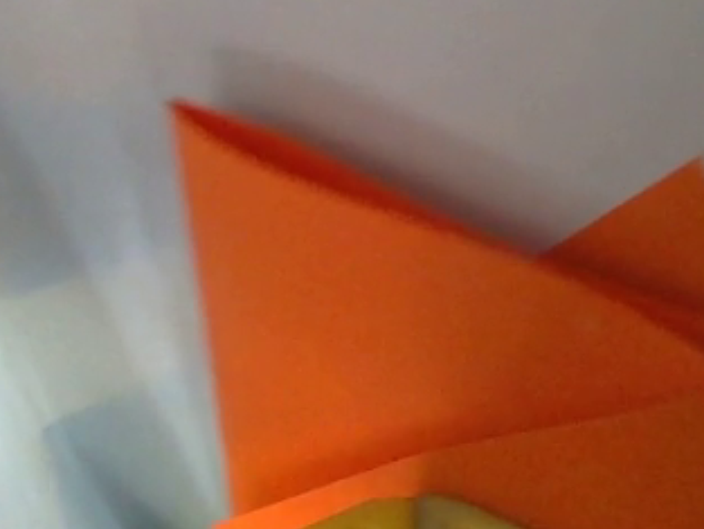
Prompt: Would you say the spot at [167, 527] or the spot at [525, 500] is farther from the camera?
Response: The spot at [167, 527] is the more distant one.

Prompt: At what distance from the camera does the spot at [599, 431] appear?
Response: 7.6 cm, roughly.

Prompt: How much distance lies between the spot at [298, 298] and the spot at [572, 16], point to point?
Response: Approximately 5.1 cm.

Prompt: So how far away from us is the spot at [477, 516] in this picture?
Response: Looks like 8.5 cm.

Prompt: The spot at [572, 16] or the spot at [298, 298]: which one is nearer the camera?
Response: The spot at [572, 16] is nearer the lens.

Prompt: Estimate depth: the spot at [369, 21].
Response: About 9.2 cm.

